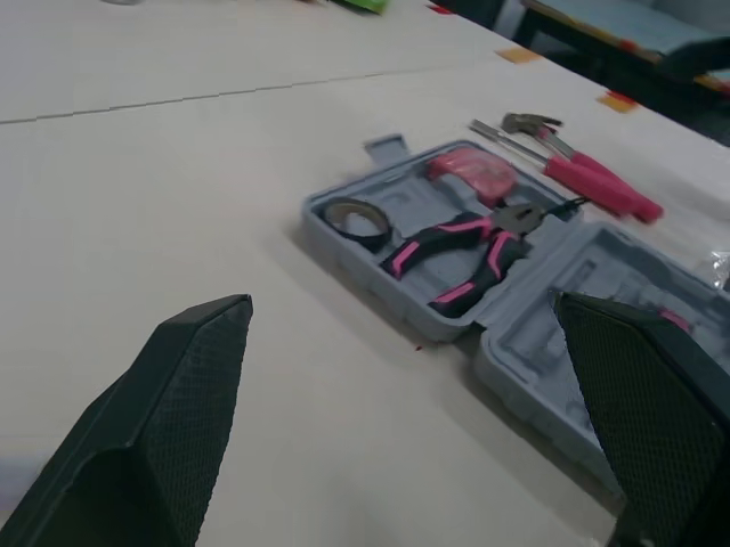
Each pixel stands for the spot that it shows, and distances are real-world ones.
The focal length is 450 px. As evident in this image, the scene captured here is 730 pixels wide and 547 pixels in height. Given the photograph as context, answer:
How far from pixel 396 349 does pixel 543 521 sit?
0.094 metres

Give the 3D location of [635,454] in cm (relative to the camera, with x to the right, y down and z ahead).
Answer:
(4.4, 3.0, 7.3)

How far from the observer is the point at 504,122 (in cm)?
48.5

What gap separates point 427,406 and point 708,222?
1.293ft

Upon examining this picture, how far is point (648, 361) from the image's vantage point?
0.070 meters

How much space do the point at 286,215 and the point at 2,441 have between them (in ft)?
0.570

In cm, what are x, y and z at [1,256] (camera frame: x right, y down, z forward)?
(-16.6, -0.7, 20.1)

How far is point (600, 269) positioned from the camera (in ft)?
0.967

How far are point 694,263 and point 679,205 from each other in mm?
111

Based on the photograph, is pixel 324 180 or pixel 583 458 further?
pixel 324 180

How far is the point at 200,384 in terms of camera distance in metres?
0.072

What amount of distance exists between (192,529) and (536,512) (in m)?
0.153

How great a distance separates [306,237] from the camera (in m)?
0.266

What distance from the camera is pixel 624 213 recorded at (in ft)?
1.313

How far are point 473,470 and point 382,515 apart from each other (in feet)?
0.144

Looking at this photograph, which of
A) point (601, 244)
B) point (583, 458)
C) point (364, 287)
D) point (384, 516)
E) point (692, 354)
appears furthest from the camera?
point (601, 244)

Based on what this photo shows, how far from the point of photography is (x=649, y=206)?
0.401 metres

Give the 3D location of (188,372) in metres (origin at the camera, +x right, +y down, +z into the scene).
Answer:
(-0.027, 0.015, 0.068)

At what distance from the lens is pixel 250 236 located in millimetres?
255

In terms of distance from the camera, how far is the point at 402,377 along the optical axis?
8.23 inches

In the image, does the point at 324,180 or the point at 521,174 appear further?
the point at 521,174

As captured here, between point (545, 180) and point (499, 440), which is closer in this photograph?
point (499, 440)

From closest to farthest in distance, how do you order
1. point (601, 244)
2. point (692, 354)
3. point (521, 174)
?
point (692, 354) → point (601, 244) → point (521, 174)
